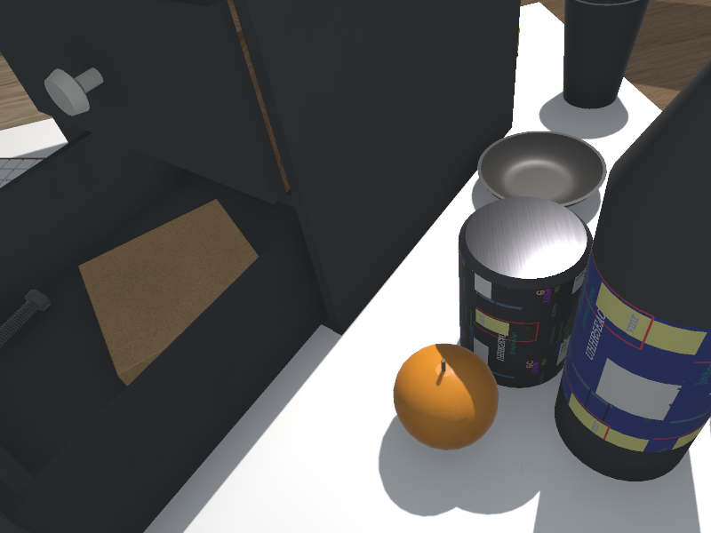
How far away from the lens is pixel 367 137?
354 millimetres

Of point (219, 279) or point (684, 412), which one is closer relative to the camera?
point (684, 412)

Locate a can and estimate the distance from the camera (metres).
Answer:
[521,286], 0.293 metres

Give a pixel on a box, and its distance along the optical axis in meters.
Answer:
(163, 283), 0.433 meters

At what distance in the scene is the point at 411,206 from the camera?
44.0cm

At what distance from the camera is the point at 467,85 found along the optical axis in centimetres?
44.8

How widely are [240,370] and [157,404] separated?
0.063m

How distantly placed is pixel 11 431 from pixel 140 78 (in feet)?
0.876

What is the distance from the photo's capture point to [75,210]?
1.613ft

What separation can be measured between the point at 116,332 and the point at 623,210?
346 millimetres

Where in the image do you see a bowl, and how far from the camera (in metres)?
(542,167), 0.511 metres

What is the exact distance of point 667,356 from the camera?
231 millimetres

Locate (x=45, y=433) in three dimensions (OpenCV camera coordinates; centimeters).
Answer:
(-21.7, 11.7, 38.7)

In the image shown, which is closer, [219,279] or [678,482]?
[678,482]

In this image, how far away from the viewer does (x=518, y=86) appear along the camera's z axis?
0.615 metres

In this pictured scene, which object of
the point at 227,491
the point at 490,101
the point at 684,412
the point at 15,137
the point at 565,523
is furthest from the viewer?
the point at 15,137

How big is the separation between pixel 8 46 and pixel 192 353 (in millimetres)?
270

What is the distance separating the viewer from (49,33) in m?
0.344

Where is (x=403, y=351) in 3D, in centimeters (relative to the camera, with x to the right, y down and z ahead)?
(3.5, 6.2, 40.3)

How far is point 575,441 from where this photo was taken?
0.325 metres
